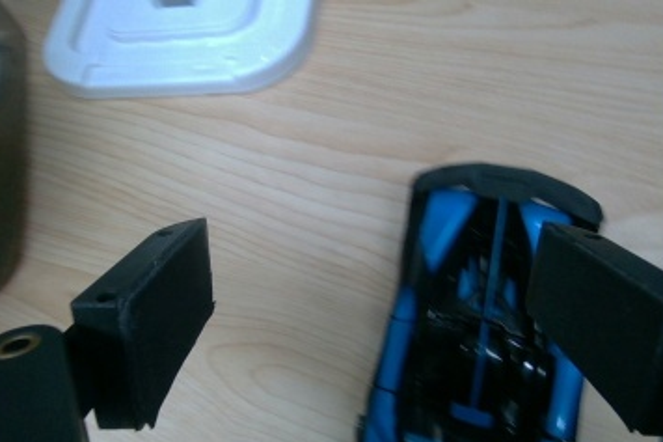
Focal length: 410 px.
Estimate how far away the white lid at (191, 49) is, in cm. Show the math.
Actual size ≈ 16.5 cm
Endpoints: (45, 49), (308, 49)
Size in the image = 308 - 45 = 263 px
Distance = focal length · actual size / size in the image = 410 · 16.5 / 263 = 25.7 cm
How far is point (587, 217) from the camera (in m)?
0.144
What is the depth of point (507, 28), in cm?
22.2
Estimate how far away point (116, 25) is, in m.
0.254
